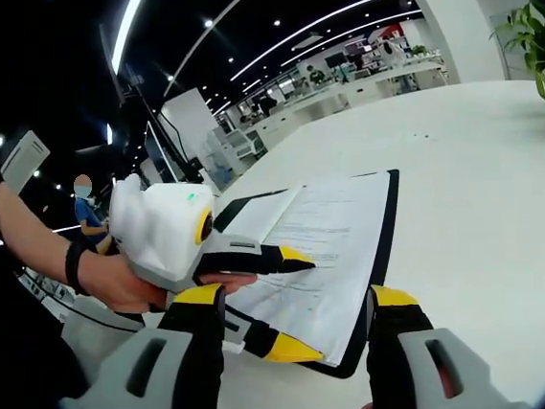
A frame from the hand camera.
Input: What's the z-distance of pixel (193, 228) from the camera (centimetres)?
Output: 12.6
Input: Which would the camera see as farther away: pixel (323, 71) or pixel (350, 248)?
Output: pixel (323, 71)
Input: Is the gap between the camera and pixel (206, 191) smaller than 20 centimetres? Answer yes or no.
Output: Yes
Input: Determine whether pixel (440, 264) is located at a distance greater than 8 centimetres from the camera. Answer yes or no.
Output: Yes
Input: Could you estimate how far pixel (388, 282) is from the camera (centimetres)?
Output: 16.7
